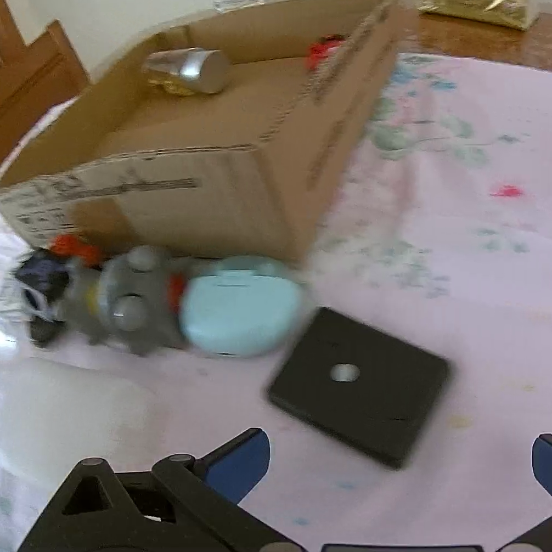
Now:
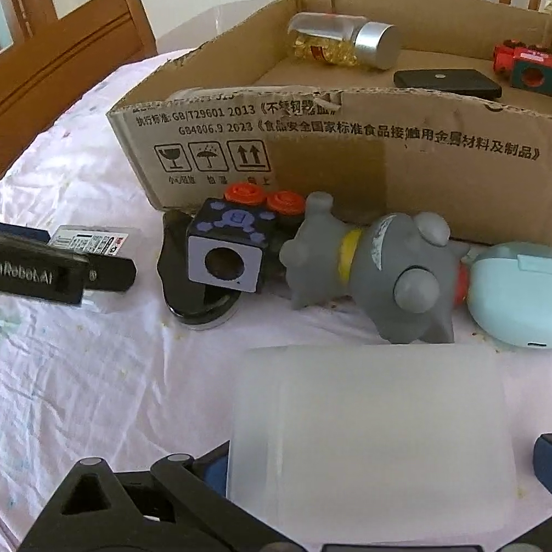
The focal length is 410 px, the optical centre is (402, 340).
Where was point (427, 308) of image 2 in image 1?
[132, 329]
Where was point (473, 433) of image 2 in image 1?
[121, 428]
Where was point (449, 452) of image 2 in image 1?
[106, 441]
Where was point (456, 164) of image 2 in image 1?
[158, 203]
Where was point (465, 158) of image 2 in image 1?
[159, 197]
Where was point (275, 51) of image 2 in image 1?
[137, 93]
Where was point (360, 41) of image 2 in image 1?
[186, 73]
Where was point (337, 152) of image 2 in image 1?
[97, 210]
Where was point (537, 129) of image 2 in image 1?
[184, 162]
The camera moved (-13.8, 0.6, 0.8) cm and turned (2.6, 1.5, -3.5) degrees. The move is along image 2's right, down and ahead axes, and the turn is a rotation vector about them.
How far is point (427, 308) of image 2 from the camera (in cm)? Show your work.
Match in image 1: (132, 329)
Lens distortion: too large to triangulate
Depth by eye ≈ 15.0 cm
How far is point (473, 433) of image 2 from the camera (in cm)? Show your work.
Match in image 1: (121, 428)
Lens distortion: too large to triangulate
Depth by eye ≈ 11.9 cm
